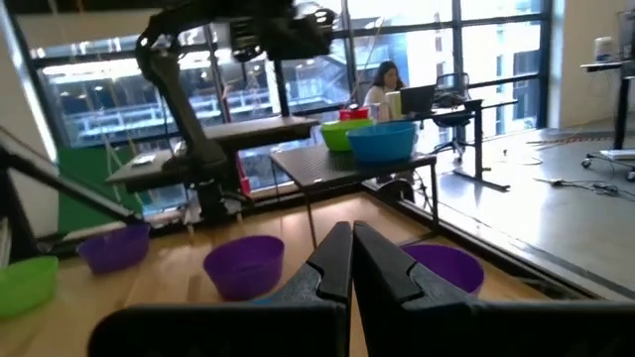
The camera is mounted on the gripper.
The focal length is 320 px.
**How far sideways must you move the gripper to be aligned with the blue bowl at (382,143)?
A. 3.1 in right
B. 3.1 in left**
A

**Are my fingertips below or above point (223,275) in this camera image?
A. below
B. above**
B

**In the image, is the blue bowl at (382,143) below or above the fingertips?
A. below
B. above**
B

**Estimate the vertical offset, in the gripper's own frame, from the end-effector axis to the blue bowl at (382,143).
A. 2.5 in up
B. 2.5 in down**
B

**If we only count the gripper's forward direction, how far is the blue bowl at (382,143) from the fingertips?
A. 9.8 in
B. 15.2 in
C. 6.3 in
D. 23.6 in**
B

